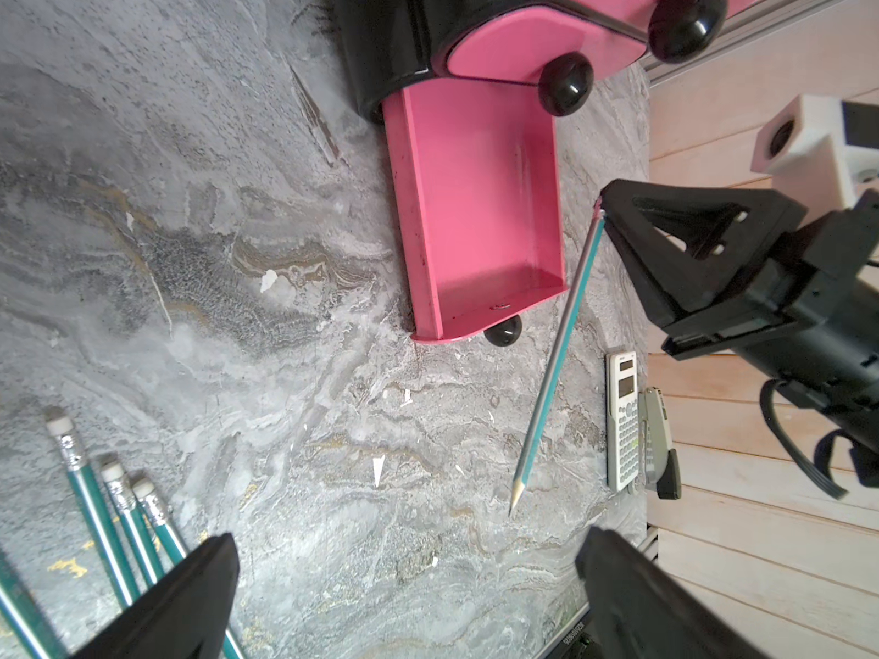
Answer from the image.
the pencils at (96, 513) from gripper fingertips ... 13.5 cm
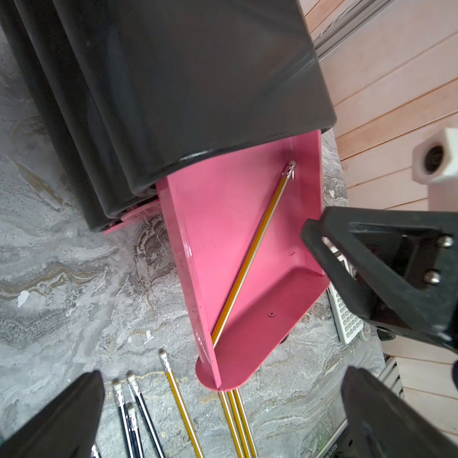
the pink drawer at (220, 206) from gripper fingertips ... 12.9 cm
